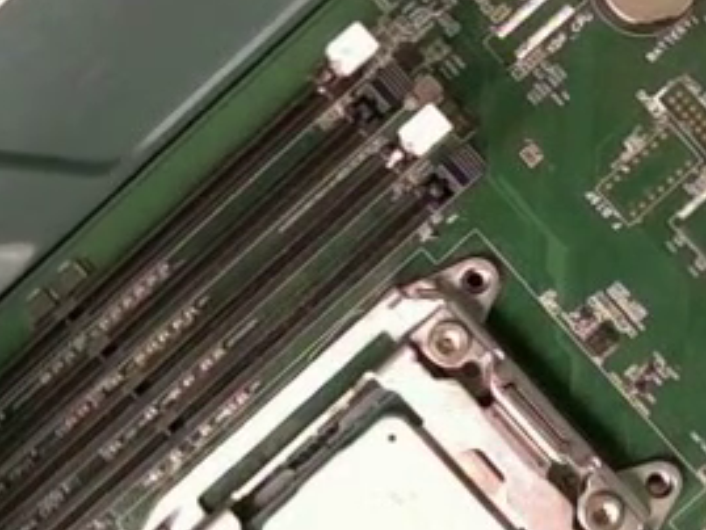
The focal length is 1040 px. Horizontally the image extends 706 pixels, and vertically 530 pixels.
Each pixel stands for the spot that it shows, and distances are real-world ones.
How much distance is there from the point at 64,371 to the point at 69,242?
0.087 ft

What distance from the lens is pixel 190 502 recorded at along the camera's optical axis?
21.8 cm

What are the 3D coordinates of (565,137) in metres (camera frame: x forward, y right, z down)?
(0.208, 0.043, -0.026)

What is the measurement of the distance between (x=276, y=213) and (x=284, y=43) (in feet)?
0.11

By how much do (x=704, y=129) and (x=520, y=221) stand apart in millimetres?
42

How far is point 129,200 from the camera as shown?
8.46 inches

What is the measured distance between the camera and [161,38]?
0.536 ft

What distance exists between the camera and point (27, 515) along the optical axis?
0.728 feet

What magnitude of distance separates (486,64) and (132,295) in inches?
3.41

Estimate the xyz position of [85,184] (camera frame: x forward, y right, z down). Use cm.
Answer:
(20.2, -5.1, -1.6)

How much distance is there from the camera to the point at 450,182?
0.19m

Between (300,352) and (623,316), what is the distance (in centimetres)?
6.6

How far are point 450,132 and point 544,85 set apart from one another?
2.6 centimetres

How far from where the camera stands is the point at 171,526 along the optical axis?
0.22m

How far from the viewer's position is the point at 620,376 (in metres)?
0.21

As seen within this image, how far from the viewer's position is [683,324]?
20.9 cm

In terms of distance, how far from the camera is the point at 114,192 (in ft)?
0.71

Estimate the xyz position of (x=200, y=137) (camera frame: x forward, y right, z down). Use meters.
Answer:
(0.212, -0.031, -0.026)
